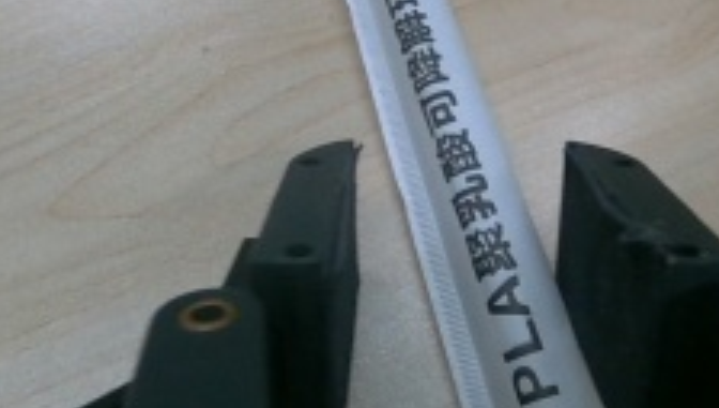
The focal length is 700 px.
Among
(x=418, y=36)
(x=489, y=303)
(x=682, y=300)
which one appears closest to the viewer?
(x=682, y=300)

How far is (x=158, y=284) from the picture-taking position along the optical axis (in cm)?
11.1

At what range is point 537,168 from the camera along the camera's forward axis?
12.0cm

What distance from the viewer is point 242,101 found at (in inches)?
4.92

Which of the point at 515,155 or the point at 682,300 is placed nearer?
the point at 682,300

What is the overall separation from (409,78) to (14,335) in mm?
73

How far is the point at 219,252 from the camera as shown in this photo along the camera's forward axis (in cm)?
11.4

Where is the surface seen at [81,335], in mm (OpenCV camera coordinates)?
(-41, 19, 108)

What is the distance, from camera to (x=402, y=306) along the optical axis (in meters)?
0.111

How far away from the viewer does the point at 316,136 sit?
0.122 meters

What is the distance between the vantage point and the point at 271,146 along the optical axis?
0.398ft

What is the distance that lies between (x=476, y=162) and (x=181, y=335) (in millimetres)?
58

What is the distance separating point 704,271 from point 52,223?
0.314 feet

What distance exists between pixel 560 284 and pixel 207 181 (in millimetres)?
60

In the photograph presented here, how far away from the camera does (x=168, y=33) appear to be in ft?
0.427

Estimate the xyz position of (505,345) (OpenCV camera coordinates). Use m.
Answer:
(0.019, 0.018, 0.089)

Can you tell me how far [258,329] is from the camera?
0.067 metres

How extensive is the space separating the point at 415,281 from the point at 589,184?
0.039 m

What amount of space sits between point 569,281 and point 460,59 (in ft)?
0.155

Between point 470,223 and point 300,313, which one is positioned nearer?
point 300,313

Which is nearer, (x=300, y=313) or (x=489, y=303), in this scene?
(x=300, y=313)

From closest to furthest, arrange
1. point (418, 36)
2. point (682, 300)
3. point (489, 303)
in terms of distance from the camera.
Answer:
1. point (682, 300)
2. point (489, 303)
3. point (418, 36)

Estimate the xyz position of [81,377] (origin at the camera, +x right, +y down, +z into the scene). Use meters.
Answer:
(-0.040, 0.025, 0.106)
